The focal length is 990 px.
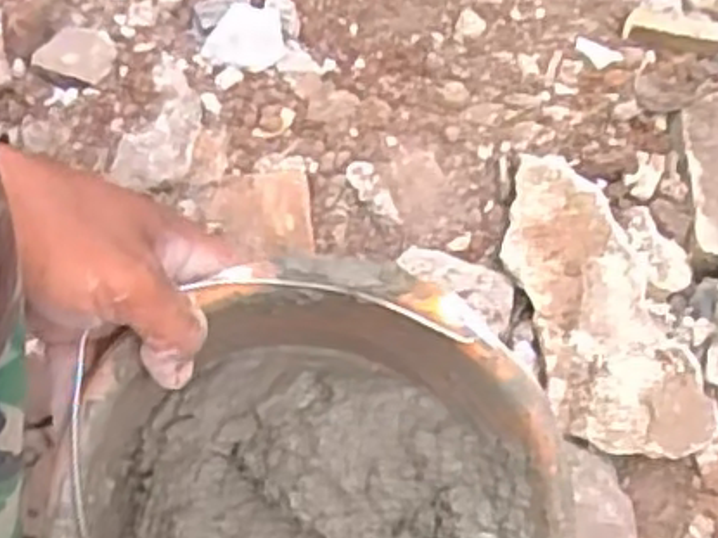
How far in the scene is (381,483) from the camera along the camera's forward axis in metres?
0.531

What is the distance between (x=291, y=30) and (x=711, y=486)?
1.485 ft

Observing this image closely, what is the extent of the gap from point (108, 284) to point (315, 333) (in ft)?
0.508

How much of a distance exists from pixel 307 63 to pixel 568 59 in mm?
238

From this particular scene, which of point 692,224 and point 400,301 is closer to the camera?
point 400,301

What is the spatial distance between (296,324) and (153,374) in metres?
0.096

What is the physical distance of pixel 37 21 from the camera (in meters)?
0.736

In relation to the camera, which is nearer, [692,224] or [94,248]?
[94,248]

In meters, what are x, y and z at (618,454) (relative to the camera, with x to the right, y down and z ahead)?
(0.165, 0.118, 0.621)

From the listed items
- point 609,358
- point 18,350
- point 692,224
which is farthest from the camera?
point 692,224

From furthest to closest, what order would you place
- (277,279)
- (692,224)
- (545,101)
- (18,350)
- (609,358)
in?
1. (545,101)
2. (692,224)
3. (609,358)
4. (277,279)
5. (18,350)

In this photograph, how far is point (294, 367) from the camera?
0.556 meters

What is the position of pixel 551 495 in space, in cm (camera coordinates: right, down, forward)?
(9.9, 11.7, 50.6)

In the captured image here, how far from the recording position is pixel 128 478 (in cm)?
54.9

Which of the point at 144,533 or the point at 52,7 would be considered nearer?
the point at 144,533

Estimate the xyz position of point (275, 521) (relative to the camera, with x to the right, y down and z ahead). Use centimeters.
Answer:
(-4.4, 13.6, 53.9)

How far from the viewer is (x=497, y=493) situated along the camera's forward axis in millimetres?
524

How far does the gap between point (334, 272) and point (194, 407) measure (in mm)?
129

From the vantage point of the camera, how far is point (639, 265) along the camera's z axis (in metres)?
0.690

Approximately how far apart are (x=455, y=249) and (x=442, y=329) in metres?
0.233

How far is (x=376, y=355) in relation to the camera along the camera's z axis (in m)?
0.540

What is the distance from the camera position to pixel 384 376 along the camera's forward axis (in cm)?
55.3

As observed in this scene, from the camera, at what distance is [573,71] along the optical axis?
2.744 ft
